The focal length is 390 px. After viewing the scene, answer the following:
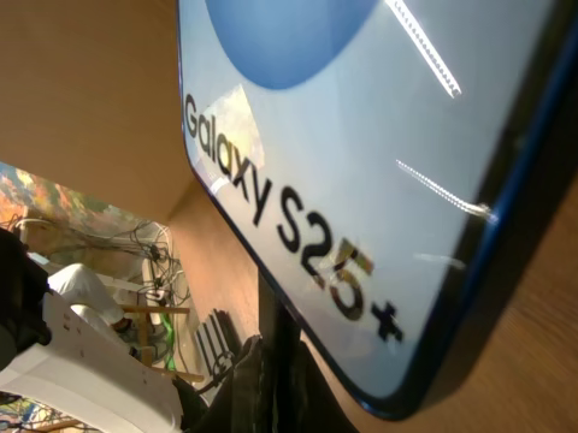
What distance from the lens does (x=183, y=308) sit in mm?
2017

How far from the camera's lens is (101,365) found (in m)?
0.323

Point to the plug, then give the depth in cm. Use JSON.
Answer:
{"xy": [278, 355], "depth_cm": 8.2}

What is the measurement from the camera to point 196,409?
0.463 meters

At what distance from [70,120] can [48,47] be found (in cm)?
12.7

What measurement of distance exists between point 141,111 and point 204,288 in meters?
0.352

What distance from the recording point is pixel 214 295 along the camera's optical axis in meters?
0.679

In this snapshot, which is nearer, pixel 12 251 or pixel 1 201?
pixel 12 251

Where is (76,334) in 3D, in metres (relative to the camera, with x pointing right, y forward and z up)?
(-0.174, 0.315, -0.097)

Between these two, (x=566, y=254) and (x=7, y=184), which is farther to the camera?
(x=7, y=184)

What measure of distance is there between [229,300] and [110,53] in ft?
1.517

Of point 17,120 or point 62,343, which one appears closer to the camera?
point 62,343

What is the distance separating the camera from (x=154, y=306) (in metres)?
2.109

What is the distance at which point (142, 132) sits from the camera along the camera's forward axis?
756mm

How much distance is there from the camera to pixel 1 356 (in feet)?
0.768

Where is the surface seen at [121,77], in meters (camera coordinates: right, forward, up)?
(-0.296, 0.680, 0.245)

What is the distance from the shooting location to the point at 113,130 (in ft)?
2.407

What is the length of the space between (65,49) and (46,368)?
553mm
